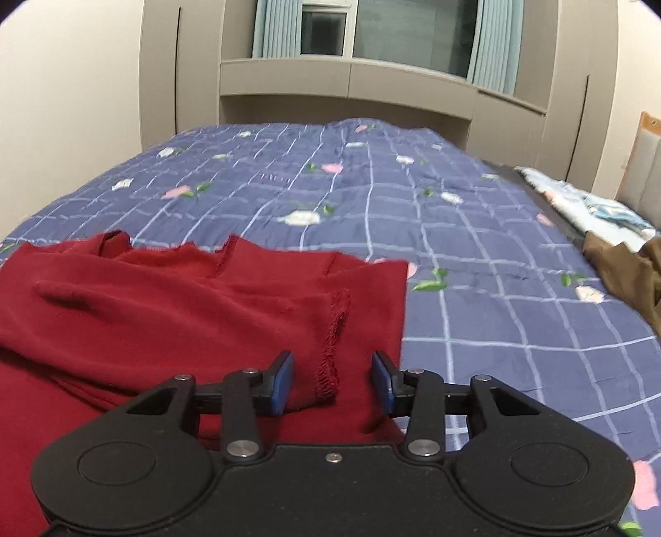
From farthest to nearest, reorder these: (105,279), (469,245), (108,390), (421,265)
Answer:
(469,245) > (421,265) > (105,279) > (108,390)

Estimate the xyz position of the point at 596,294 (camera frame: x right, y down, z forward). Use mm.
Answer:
(305, 12, 265)

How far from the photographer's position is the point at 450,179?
0.554 metres

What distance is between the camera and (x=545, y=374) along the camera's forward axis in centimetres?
17.5

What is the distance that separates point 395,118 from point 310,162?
1.172m

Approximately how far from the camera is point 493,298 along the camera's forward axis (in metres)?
0.243

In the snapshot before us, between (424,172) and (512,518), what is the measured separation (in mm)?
612

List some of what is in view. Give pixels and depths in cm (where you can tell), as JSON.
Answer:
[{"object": "brown garment", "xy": [628, 269]}, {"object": "stitched hem", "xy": [331, 355], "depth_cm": 16.4}, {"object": "window", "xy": [372, 46]}]

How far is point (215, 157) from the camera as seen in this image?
0.596 m

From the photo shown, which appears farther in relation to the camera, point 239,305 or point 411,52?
point 411,52

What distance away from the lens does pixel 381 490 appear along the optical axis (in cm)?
4.5

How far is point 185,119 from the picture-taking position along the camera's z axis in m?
1.407

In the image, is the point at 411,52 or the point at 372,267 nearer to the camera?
the point at 372,267

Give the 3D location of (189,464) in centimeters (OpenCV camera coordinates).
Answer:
(-2.8, 3.5, 4.7)

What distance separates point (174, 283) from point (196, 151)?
595 millimetres

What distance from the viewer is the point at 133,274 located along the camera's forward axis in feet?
0.659

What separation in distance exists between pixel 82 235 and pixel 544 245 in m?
0.612

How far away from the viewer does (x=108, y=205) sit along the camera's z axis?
0.373 metres
